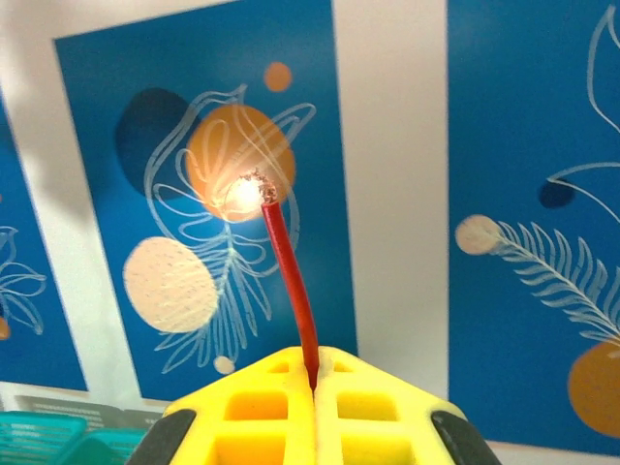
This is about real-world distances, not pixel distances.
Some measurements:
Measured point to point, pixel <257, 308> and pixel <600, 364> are 45.7 centimeters apart.
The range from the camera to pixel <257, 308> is 58.2 centimeters.
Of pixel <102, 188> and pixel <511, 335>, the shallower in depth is pixel <511, 335>.
